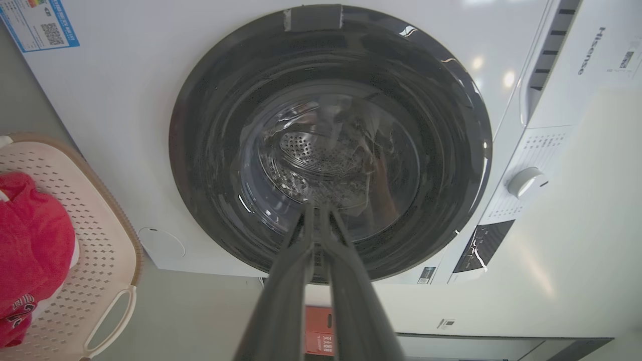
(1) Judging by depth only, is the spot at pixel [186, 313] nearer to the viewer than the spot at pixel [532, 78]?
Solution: no
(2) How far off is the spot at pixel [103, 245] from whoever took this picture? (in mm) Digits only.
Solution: 408
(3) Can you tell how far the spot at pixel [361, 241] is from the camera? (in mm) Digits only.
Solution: 475
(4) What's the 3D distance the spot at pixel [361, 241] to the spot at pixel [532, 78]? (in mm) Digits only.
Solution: 363
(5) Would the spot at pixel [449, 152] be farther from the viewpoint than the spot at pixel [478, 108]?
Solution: yes
